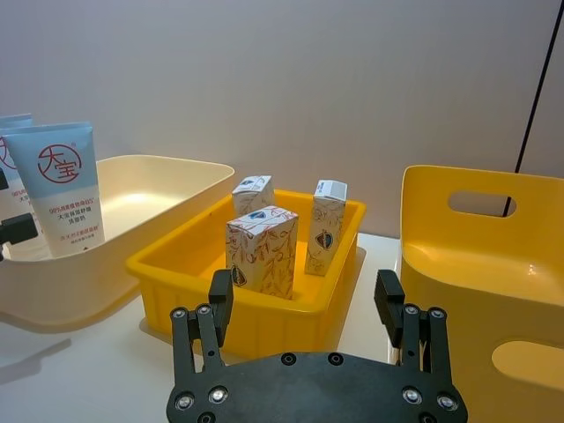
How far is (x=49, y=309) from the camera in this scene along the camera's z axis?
308mm

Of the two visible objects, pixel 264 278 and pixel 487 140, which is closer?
pixel 264 278

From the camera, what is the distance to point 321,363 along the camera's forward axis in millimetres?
117

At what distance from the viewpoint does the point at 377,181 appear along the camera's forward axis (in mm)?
497

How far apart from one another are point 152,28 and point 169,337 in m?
0.471

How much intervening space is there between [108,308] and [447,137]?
0.443m

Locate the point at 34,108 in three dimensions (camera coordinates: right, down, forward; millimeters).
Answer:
(-505, -209, 695)

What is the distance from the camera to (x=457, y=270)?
0.442m

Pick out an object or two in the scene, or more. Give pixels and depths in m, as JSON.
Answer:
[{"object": "cartons", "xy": [263, 252], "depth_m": 0.297}]

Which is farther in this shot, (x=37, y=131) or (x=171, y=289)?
(x=37, y=131)

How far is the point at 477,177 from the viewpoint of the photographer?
17.18 inches

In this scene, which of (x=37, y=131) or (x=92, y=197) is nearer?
(x=37, y=131)

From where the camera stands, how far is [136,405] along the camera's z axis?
253 mm

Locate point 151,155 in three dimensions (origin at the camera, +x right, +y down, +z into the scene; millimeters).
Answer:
(-238, -101, 621)

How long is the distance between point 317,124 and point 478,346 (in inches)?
14.39

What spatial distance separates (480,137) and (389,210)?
0.489ft

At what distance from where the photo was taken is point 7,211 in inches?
14.99

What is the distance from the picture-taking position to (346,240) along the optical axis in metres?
0.350
